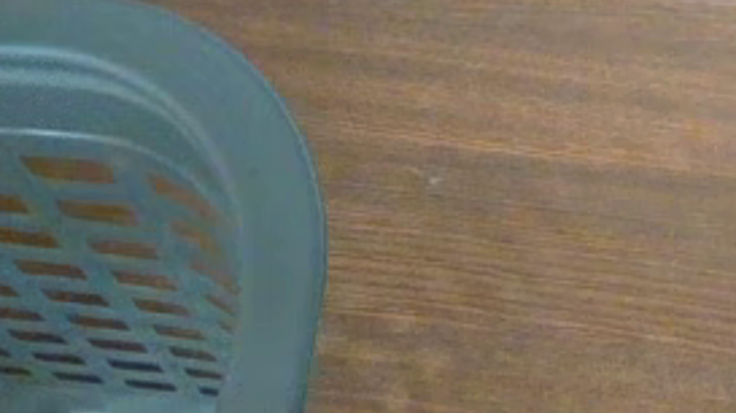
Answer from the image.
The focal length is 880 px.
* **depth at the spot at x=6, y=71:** 202 millimeters.
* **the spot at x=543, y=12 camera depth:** 546 millimeters.
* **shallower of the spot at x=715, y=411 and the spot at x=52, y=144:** The spot at x=52, y=144.
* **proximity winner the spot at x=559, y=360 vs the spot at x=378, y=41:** The spot at x=559, y=360.
